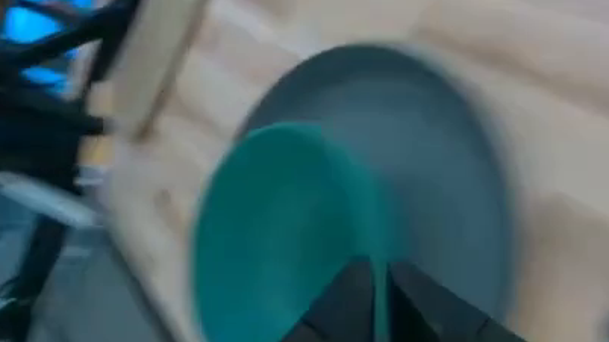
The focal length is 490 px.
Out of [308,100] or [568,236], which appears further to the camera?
[308,100]

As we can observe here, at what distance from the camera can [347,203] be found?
0.30 metres

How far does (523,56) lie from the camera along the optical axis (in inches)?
10.32

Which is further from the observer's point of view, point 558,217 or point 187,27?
point 187,27

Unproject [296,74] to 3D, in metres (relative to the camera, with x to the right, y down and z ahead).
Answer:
(-0.005, -0.069, 0.361)

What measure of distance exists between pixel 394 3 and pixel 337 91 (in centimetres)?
7.0

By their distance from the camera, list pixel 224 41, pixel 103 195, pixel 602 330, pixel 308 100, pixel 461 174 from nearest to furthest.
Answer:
1. pixel 602 330
2. pixel 461 174
3. pixel 308 100
4. pixel 224 41
5. pixel 103 195

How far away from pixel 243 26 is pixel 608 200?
35.1 cm

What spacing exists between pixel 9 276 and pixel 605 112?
0.82 meters

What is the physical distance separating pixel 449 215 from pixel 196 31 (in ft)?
1.21

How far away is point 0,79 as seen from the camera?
0.905ft

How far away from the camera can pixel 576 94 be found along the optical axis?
0.24 meters

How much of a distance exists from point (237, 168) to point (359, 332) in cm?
25.1

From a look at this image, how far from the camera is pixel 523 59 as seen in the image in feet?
0.86

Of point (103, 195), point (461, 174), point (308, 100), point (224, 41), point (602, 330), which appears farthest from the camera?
point (103, 195)

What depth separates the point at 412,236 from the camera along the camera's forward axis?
0.950 ft

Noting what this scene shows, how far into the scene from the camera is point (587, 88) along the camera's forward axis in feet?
0.77

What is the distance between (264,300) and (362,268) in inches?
9.63

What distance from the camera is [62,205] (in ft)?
1.99

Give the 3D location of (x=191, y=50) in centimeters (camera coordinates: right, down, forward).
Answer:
(-11.7, -12.6, 53.4)

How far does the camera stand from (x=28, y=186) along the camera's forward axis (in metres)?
0.61

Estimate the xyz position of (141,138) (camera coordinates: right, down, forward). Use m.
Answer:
(-0.187, -0.037, 0.588)

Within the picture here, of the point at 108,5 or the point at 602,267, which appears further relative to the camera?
the point at 108,5
